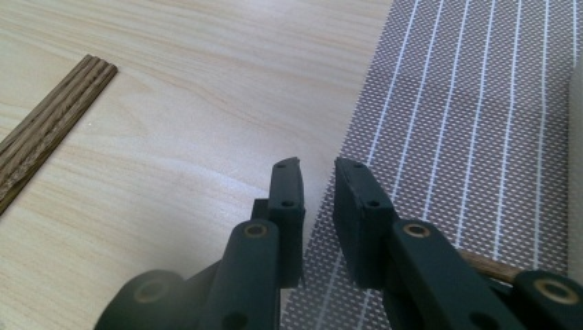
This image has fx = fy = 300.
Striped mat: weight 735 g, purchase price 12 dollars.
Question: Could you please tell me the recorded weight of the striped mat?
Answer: 735 g

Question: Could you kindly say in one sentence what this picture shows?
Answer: It shows a dark gripper above a light wood-grain table, with a striped grey mat on one side and brown sticks on the other.

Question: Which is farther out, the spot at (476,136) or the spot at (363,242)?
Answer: The spot at (476,136)

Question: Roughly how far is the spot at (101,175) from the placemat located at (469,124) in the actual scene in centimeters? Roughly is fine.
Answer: 16 cm

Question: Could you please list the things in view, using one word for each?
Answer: Table, mat, sticks, gripper

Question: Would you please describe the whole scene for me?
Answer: A dark robotic gripper with two jaws reaches in from the bottom of the view, over a light wood-grain tabletop. A grey woven mat with pale stripes lies on the right, and some brown, wood-like sticks lie together on the left. Part of another brown object can be seen behind the gripper on the right, and a pale edge shows at the far right.

